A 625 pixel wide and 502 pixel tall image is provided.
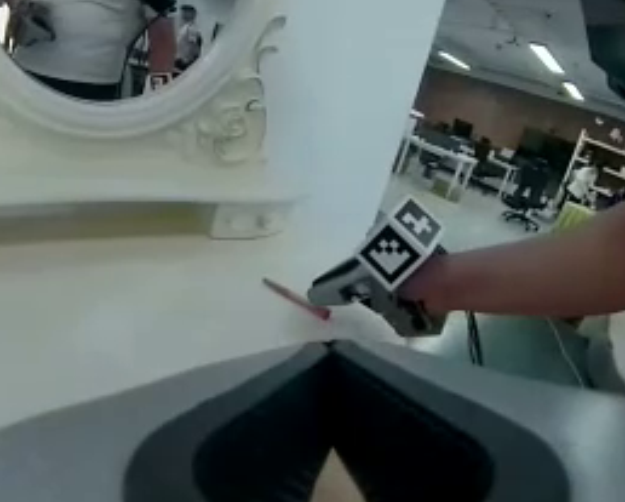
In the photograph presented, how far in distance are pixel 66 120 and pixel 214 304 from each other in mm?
370

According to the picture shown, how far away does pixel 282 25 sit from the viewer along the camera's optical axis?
2.069 feet

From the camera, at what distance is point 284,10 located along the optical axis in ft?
2.04

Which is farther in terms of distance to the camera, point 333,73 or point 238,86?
point 333,73

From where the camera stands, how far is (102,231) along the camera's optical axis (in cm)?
58.3

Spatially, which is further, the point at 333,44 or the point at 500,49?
the point at 500,49

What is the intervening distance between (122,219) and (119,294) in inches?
8.43

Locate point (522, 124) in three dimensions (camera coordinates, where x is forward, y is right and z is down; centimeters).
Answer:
(471.3, 313.3, -176.8)

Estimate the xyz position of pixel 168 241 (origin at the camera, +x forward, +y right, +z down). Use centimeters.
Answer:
(63.3, -25.8, -1.2)

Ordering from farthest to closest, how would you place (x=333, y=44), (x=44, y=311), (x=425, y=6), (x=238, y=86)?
1. (x=425, y=6)
2. (x=333, y=44)
3. (x=238, y=86)
4. (x=44, y=311)

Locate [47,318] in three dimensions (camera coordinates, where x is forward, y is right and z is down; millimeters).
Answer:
(391, -316, 93)

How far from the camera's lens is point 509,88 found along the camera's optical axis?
4.60 m

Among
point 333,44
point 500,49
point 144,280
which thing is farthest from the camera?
point 500,49

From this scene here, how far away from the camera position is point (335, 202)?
1120 millimetres

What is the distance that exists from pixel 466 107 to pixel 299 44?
16.264 ft

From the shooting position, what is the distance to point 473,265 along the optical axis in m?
0.39

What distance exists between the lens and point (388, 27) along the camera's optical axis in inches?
35.06

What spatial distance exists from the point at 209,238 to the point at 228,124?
8.98 inches

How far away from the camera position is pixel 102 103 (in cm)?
51.9

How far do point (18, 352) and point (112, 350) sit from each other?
0.342 ft

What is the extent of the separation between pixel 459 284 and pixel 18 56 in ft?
2.25

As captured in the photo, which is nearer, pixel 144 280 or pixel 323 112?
pixel 144 280

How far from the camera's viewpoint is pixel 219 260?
2.095 ft
